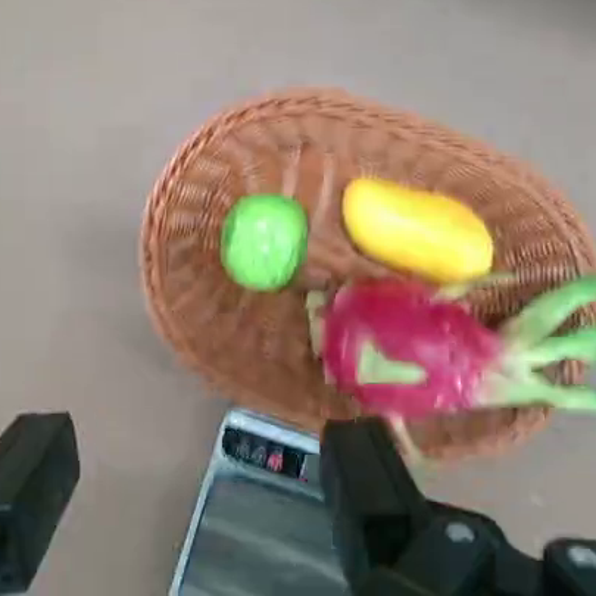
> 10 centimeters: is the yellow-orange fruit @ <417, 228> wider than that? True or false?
false
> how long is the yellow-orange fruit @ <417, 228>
approximately 11.5 centimeters
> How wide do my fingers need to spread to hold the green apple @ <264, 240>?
approximately 6.5 centimeters
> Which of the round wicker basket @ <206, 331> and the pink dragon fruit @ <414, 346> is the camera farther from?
the round wicker basket
